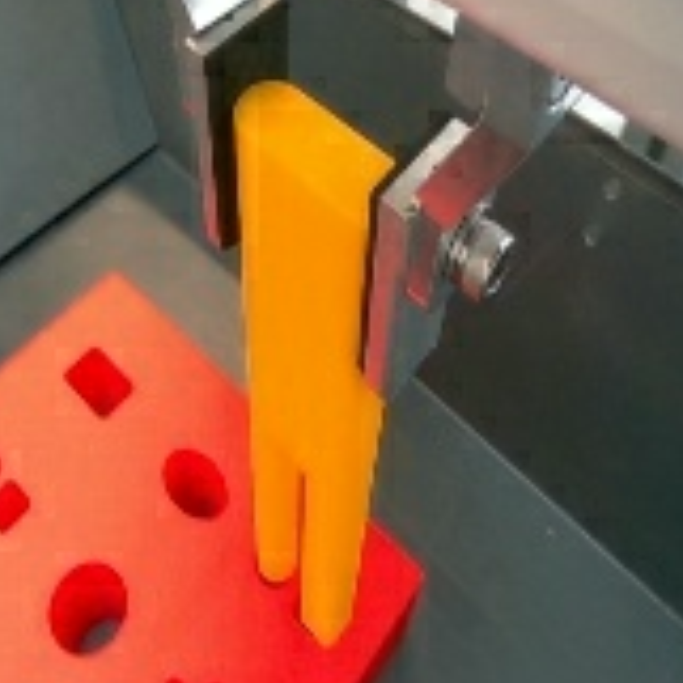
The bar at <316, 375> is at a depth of 15.1 cm.
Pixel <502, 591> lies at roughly 36.6 cm from the camera.
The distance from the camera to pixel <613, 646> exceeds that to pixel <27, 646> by 8.5 cm.
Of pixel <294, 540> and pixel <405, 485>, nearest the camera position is pixel <294, 540>.
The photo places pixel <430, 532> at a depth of 37.9 cm.
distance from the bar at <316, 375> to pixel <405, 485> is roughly 25.3 cm
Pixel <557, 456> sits 38.9 cm from the camera.
